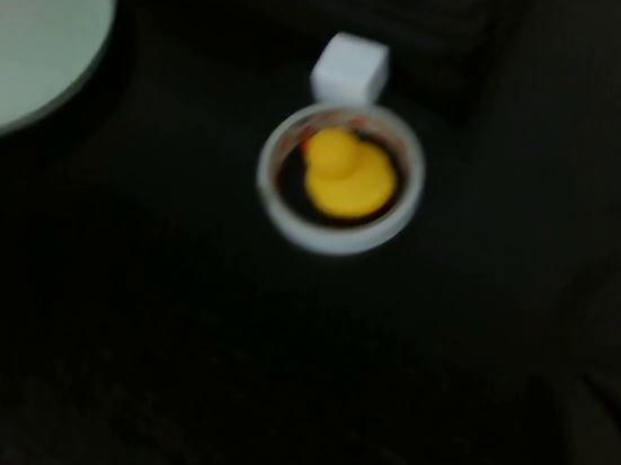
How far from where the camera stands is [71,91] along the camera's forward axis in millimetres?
444

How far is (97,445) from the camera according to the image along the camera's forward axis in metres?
0.355

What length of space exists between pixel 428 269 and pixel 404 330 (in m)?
0.038

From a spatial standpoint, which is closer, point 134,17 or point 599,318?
point 599,318

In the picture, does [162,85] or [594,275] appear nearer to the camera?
[594,275]

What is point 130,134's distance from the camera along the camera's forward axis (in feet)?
1.422

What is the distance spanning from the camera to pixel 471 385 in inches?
13.95

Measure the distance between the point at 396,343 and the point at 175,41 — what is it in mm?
252

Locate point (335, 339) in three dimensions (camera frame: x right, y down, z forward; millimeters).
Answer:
(13, 58, 369)

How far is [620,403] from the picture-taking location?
0.346m

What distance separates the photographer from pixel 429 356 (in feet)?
1.187

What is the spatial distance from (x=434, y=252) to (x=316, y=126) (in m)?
0.105

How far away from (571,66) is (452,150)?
0.315 feet

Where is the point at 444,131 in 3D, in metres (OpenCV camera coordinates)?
(0.082, -0.062, 0.420)

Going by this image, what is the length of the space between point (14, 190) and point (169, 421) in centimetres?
17.7

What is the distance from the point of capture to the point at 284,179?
0.411m

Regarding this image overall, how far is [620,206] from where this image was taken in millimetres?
390

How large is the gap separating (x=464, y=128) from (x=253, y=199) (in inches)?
5.37

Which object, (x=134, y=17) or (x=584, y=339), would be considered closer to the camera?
(x=584, y=339)

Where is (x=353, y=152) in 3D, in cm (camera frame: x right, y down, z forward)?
(2.3, -4.4, 37.3)

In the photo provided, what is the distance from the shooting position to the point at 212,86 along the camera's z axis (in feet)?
1.460
